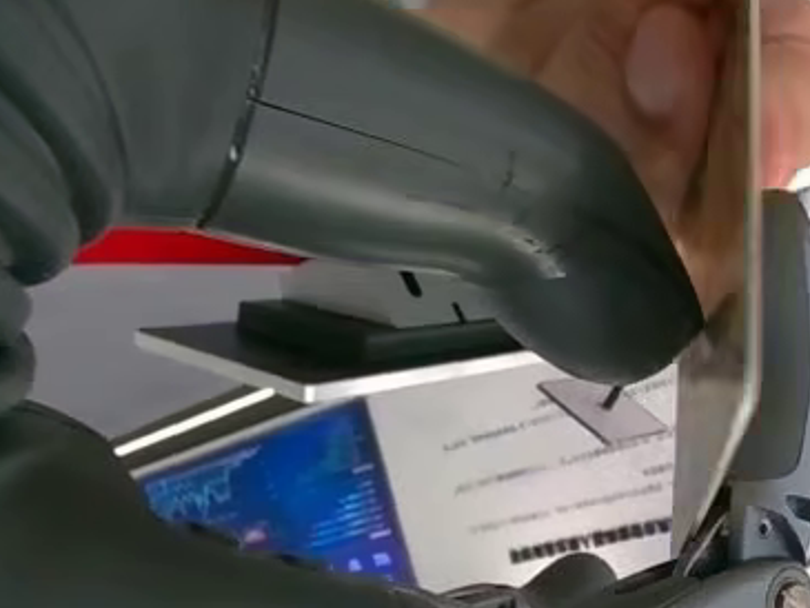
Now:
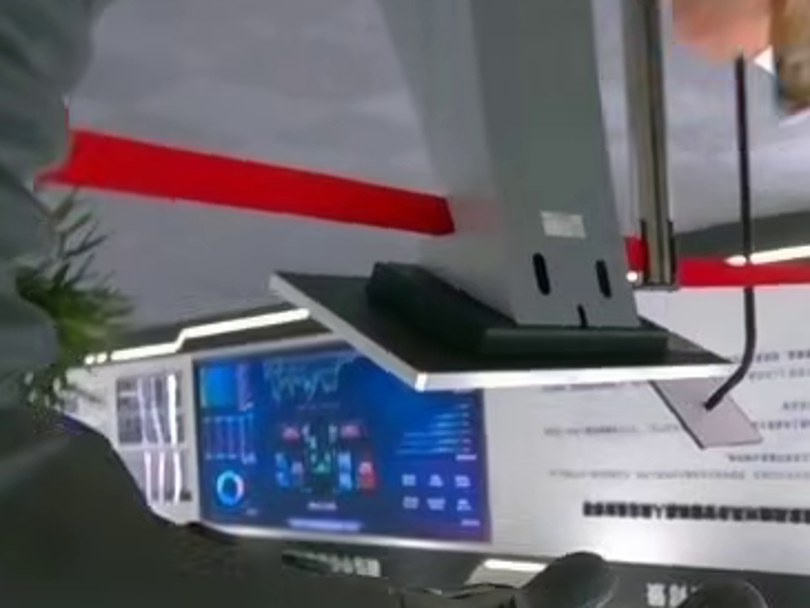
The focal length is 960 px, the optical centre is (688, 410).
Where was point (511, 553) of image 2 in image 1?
out of view
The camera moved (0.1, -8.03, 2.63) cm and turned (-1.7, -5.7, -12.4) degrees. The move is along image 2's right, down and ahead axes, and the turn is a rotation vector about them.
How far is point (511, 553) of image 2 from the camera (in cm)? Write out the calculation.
Same point in image 1: out of view, so can't triangulate
Depth by eye ~ 653.5 cm
